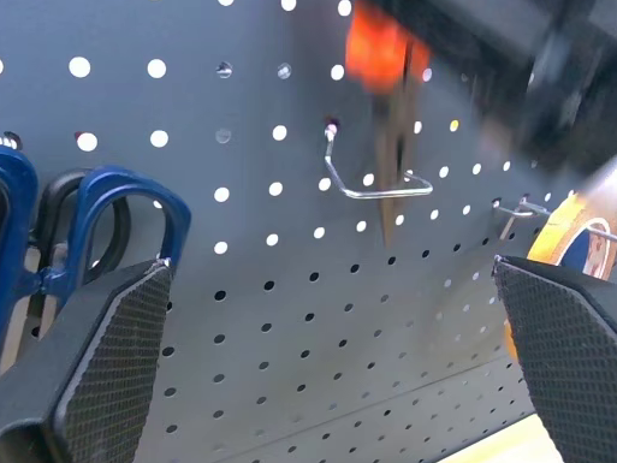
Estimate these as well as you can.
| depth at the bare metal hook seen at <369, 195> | 21.5 centimeters |
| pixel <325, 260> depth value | 22.5 centimeters |
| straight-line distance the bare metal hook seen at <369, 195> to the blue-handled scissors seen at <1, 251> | 14.4 centimeters |
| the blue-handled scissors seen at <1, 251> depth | 12.9 centimeters |
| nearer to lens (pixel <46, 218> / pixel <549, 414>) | Pixel <549, 414> |
